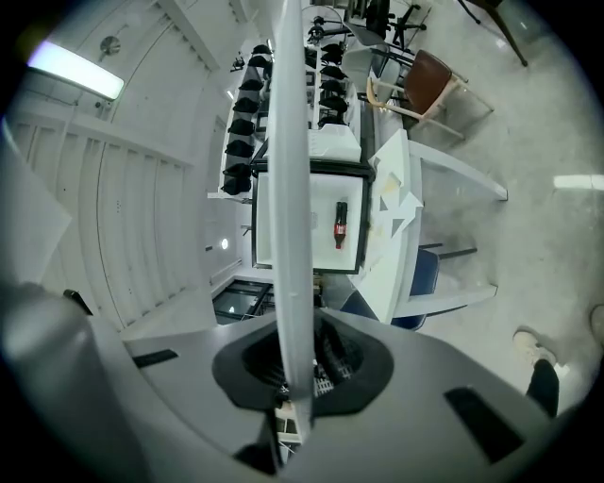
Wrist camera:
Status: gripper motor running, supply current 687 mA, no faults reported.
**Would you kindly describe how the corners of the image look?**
The corners are dark, as in a round fisheye view.

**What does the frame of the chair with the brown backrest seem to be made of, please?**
The chair's frame seems to be made of light-coloured wood.

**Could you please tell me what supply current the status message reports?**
687 mA

**Which one is more distant from the lens: the spot at (325, 196) or the point at (285, 318)? Reply in plain English.**
The spot at (325, 196) is farther.

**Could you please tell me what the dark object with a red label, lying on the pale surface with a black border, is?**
It is a bottle, which looks like a cola bottle.

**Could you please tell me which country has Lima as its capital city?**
Peru

